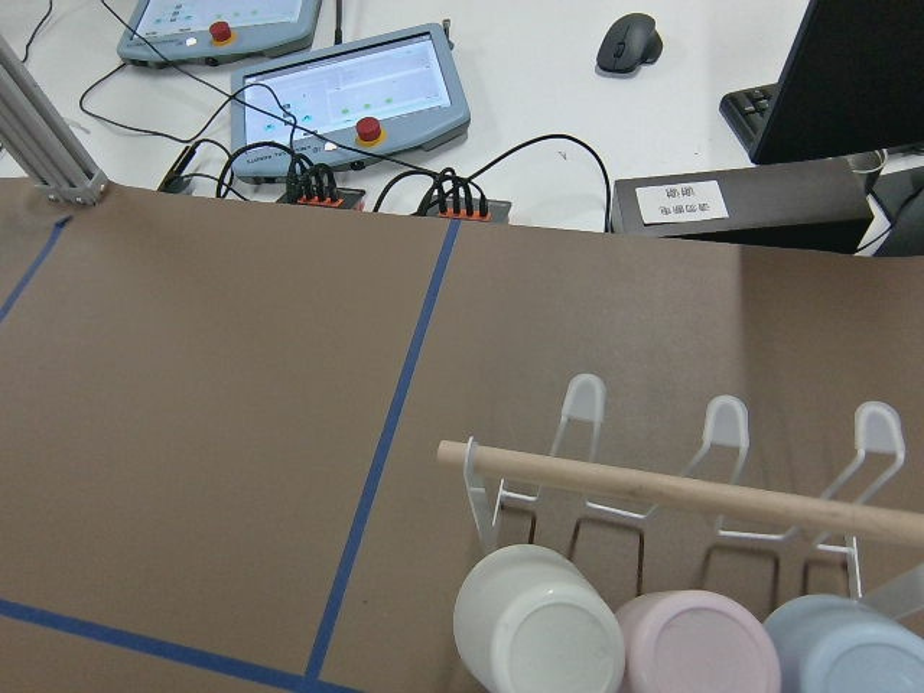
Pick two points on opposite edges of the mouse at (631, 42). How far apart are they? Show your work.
Actual span ≈ 7.9 cm
Edges: (598, 54), (657, 33)
Apparent span = √((657 - 598)² + (54 - 33)²) = 63 px
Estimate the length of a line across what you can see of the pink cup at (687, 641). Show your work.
Actual span ≈ 5.7 cm
Edges: (625, 641), (771, 641)
Apparent span = 771 - 625 = 146 px
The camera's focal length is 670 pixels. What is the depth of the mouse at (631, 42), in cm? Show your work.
Distance from the camera = focal length · actual span / apparent span = 670 · 7.9 / 63 = 84.0 cm
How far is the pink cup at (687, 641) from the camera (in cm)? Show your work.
Distance from the camera = focal length · actual span / apparent span = 670 · 5.7 / 146 = 26.2 cm
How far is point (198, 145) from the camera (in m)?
0.835
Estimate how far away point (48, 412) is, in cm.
55.7
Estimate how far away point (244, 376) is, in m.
0.555
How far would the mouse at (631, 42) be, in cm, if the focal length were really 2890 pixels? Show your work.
Distance from the camera = focal length · actual span / apparent span = 2890 · 7.9 / 63 = 362.4 cm
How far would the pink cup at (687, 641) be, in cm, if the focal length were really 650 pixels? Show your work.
Distance from the camera = focal length · actual span / apparent span = 650 · 5.7 / 146 = 25.4 cm
